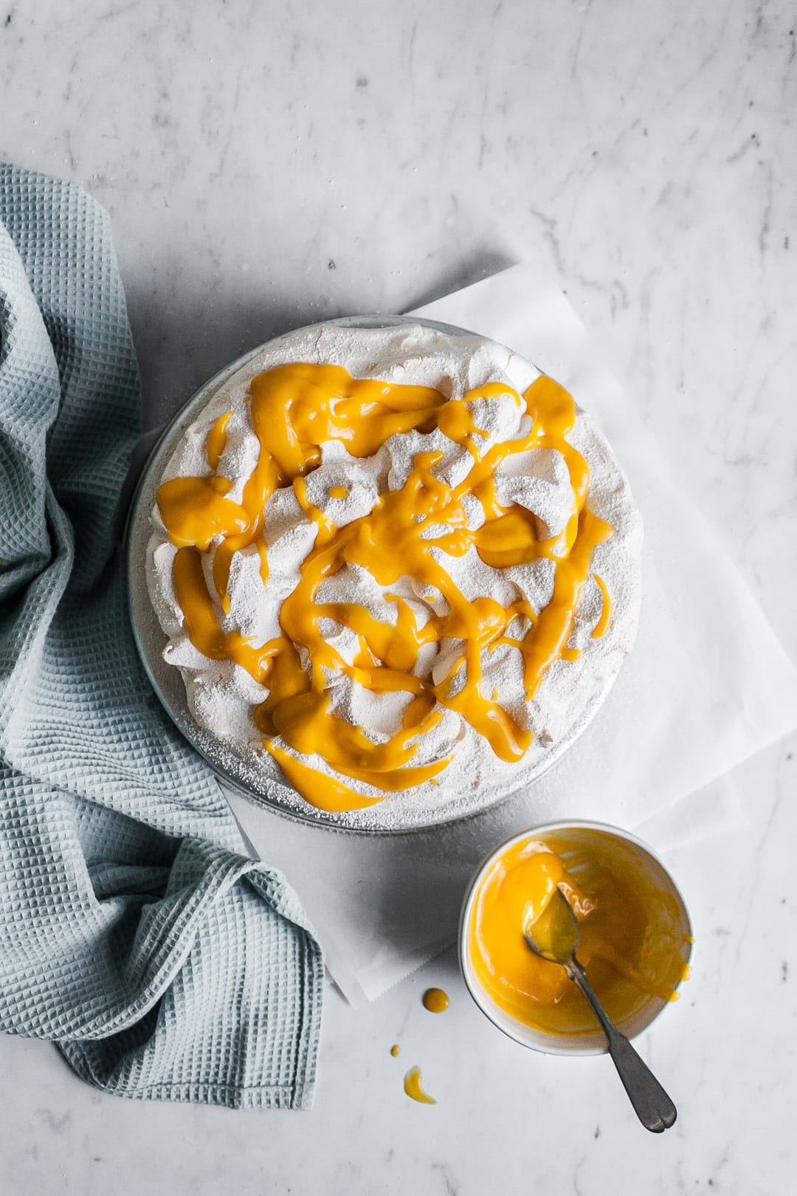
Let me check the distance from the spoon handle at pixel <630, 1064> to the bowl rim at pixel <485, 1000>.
7.6 cm
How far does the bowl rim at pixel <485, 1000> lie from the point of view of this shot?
73.6 cm
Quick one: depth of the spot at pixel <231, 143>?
79.1 cm
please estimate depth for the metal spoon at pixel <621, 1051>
73.1 cm
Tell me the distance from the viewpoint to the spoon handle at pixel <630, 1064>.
72.7 cm
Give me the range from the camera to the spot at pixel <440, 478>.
66.2 cm
